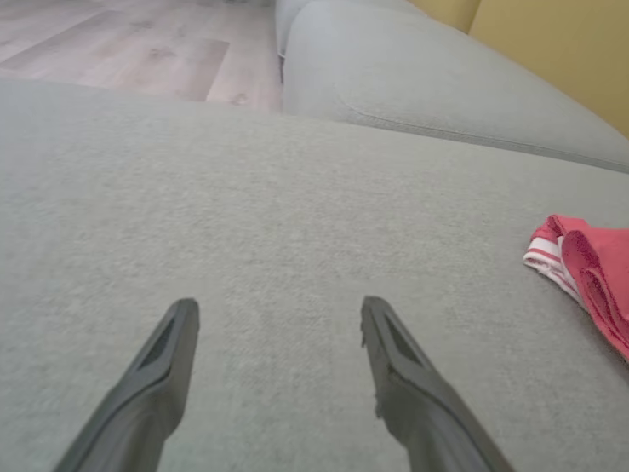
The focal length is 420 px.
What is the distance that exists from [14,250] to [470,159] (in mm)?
354

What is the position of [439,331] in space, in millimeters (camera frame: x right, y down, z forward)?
(59, 46, 199)

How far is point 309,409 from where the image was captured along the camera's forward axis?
6.14 inches

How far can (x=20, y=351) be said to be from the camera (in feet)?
0.48

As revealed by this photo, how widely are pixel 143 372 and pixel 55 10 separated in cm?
271.4

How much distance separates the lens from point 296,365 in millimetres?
169

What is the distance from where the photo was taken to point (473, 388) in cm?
17.9

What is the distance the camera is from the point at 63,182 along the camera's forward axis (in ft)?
0.77

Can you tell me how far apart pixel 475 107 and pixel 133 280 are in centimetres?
61.5

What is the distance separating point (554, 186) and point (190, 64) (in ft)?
5.63

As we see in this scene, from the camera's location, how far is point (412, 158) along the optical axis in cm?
36.0

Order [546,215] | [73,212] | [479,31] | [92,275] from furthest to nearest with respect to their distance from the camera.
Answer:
[479,31] > [546,215] > [73,212] > [92,275]

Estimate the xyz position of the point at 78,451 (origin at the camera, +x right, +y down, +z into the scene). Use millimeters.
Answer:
(-36, 33, 58)

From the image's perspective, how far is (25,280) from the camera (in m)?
0.17

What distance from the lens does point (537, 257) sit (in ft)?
0.85

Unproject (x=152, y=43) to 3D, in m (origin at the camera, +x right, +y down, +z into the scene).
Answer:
(-0.750, -0.893, 1.936)

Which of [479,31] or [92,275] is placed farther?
[479,31]

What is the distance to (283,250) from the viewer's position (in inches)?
8.78

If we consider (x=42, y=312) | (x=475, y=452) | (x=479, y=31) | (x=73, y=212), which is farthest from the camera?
(x=479, y=31)

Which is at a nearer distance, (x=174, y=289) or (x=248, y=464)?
(x=248, y=464)

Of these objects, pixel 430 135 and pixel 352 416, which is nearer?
pixel 352 416
